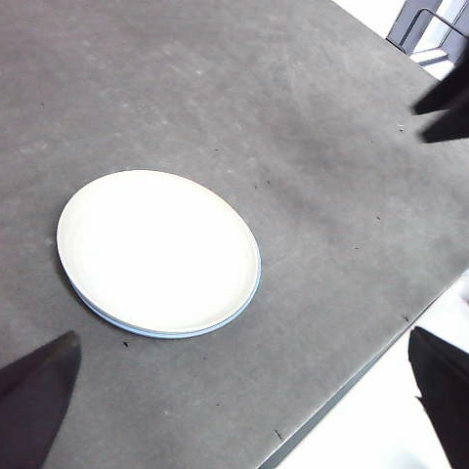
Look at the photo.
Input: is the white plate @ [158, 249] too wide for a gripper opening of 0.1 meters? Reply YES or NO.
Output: YES
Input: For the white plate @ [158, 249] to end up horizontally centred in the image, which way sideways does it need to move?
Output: right
